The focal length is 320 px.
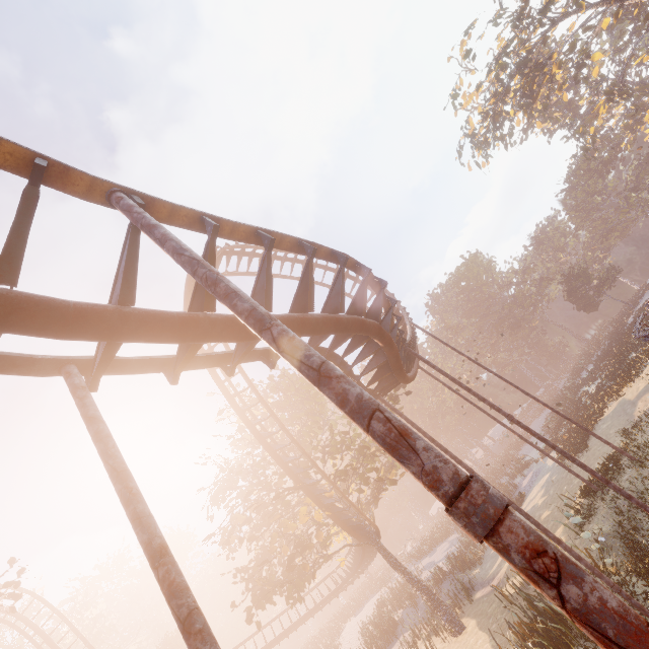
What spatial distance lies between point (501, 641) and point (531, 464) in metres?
25.2

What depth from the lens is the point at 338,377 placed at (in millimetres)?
1640

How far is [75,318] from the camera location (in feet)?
9.14

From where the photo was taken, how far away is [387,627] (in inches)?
987

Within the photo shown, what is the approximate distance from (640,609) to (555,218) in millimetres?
76291

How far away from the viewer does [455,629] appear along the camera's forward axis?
1758cm

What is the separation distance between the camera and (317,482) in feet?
60.0

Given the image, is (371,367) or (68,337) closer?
(68,337)

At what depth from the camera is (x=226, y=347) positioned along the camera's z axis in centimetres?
1614

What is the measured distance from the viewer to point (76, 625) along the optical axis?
4200 centimetres

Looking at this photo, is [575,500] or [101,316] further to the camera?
[575,500]

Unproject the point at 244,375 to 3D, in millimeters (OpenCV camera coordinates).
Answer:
(-3963, 2550, 16156)

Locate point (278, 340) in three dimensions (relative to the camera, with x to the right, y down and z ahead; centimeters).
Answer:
(-26, 9, 185)

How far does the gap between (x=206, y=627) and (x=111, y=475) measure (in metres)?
1.50

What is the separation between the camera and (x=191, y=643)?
2152 millimetres

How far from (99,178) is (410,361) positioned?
11.6m

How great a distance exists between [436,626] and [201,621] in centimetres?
2607

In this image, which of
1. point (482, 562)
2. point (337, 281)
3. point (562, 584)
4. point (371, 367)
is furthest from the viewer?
point (482, 562)

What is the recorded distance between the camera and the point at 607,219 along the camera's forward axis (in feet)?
193

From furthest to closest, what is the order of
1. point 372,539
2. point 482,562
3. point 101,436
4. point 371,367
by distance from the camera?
1. point 482,562
2. point 372,539
3. point 371,367
4. point 101,436

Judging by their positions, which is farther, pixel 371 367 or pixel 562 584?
pixel 371 367

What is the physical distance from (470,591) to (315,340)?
24.9 meters

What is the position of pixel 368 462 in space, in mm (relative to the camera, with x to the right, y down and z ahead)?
(3027, 9498, 22266)
